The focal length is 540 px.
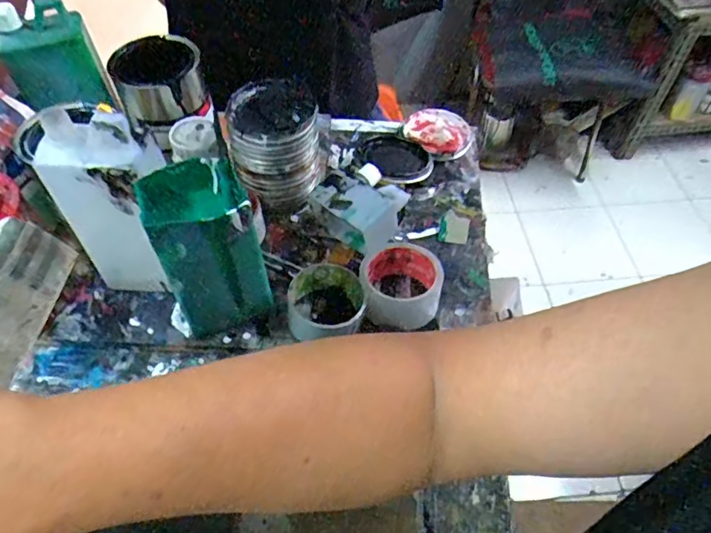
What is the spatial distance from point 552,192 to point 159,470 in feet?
6.303

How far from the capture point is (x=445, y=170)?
770 millimetres

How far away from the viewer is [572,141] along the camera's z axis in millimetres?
2429

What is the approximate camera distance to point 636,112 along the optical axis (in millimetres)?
2014

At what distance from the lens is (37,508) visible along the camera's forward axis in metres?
0.180

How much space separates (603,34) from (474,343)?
174.5 cm

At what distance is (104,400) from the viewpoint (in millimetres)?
210

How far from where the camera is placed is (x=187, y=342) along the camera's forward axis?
59.5cm

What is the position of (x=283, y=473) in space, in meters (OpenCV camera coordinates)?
(-0.034, 0.096, 0.252)

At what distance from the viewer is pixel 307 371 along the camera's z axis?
0.897 feet

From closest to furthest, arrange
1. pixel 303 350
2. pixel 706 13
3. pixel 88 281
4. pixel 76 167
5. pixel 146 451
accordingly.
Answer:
1. pixel 146 451
2. pixel 303 350
3. pixel 76 167
4. pixel 88 281
5. pixel 706 13

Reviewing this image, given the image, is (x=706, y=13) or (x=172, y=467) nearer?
(x=172, y=467)

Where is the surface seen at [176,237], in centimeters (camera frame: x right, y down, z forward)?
(-15.3, -2.5, 46.1)

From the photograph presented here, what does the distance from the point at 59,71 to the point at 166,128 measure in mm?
130

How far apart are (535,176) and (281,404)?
1.866m

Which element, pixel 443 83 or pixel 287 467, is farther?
pixel 443 83

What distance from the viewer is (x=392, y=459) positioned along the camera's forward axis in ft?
0.948

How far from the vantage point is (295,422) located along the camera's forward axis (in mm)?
252

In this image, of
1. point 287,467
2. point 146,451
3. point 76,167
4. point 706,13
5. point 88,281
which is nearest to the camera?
point 146,451

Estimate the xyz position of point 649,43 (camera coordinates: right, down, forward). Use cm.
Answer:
(95.7, -72.6, 176.1)

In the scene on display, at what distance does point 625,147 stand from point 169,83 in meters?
1.953

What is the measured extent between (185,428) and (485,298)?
47.1 cm

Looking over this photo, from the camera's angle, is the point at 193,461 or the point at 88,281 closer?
the point at 193,461
